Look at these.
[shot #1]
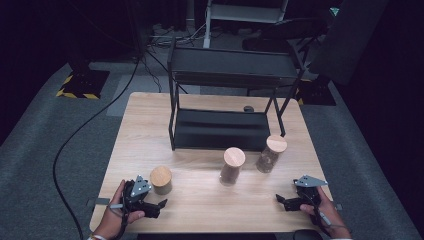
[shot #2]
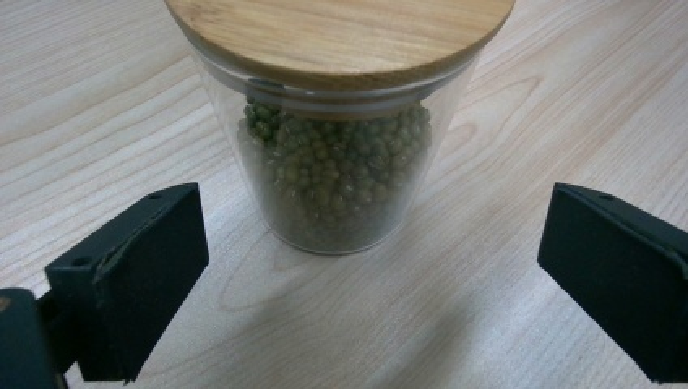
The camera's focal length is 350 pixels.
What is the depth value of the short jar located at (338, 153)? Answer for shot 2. 0.088 m
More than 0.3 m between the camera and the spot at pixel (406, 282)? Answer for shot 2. Nope
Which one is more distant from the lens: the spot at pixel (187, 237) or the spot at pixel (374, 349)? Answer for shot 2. The spot at pixel (374, 349)
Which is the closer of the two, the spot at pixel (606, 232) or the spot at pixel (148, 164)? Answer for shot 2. The spot at pixel (606, 232)
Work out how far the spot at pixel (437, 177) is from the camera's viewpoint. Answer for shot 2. 0.163 m
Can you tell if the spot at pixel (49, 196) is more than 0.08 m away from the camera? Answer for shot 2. Yep
